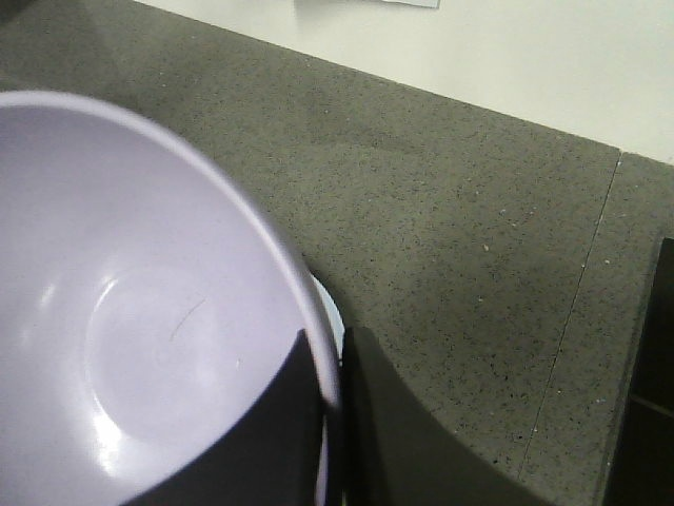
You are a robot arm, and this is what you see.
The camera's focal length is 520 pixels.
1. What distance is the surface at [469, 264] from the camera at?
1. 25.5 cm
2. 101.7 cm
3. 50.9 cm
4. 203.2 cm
3
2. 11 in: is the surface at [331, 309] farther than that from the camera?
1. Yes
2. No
1
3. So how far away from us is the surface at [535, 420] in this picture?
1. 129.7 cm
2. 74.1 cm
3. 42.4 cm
3
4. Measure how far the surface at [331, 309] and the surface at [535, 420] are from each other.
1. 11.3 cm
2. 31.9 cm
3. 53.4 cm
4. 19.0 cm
4
